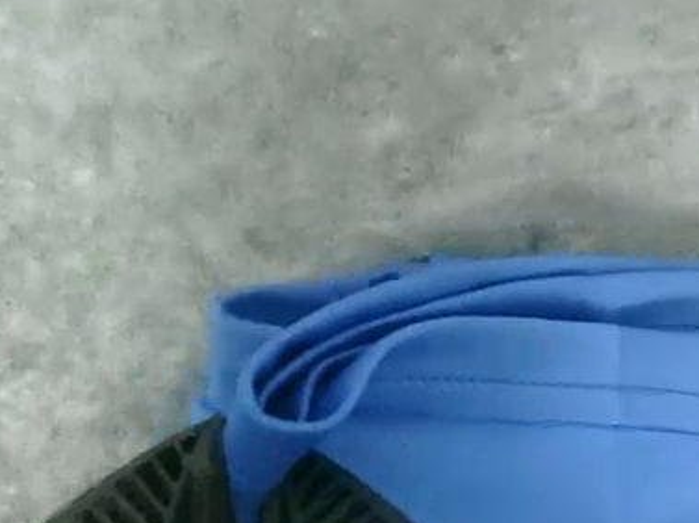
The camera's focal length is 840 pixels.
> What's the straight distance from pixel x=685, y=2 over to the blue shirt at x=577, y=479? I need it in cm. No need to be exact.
About 10 centimeters.
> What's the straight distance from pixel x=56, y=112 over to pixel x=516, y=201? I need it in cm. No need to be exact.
About 9 centimeters.
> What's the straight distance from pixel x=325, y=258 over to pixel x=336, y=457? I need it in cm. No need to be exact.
About 4 centimeters.
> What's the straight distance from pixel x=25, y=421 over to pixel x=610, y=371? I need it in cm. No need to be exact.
About 11 centimeters.
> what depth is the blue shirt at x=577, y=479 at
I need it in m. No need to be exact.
About 0.15 meters.
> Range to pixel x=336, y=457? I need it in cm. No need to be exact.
About 14 centimeters.
